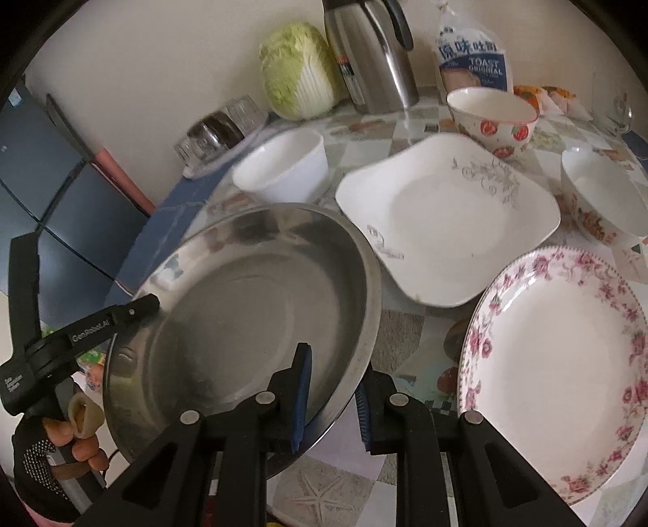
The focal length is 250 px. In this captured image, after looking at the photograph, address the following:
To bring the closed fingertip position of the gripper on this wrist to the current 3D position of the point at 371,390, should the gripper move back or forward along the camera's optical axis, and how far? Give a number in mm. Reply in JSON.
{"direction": "back", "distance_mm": 44}

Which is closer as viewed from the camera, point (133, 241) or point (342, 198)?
point (342, 198)

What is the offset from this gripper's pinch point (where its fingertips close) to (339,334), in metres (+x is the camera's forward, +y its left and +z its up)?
(0.020, -0.005, 0.007)

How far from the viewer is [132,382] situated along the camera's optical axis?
154 mm

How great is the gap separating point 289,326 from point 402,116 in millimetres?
368

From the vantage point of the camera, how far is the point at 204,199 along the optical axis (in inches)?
16.32

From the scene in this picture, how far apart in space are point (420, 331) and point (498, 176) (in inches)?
6.73

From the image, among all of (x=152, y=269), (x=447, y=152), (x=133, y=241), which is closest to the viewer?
(x=447, y=152)

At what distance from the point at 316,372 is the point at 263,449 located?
81 mm

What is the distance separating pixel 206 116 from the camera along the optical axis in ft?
1.406

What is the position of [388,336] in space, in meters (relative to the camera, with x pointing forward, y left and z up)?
(0.173, -0.043, -0.037)

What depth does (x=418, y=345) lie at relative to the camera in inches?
6.37

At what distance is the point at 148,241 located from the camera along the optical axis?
0.451 metres

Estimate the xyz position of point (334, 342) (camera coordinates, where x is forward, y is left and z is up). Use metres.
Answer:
(0.148, -0.004, -0.034)

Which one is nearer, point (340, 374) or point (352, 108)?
point (340, 374)

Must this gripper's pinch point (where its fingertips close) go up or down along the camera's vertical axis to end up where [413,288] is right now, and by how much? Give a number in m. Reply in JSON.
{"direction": "up", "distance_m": 0.035}

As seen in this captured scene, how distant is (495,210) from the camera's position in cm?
18.0

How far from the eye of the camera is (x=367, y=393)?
84 millimetres

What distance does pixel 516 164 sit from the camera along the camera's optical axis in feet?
0.654

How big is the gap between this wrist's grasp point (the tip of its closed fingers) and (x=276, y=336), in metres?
0.051

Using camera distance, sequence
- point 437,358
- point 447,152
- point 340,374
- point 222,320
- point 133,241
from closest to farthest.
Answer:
point 340,374, point 437,358, point 222,320, point 447,152, point 133,241

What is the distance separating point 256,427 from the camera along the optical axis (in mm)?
64

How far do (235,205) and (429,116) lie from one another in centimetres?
33.6

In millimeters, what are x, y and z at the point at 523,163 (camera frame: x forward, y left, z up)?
(197, -228, 143)

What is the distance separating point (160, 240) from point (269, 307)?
396mm

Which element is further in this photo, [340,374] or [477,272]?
[477,272]

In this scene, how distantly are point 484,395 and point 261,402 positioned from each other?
5.13 inches
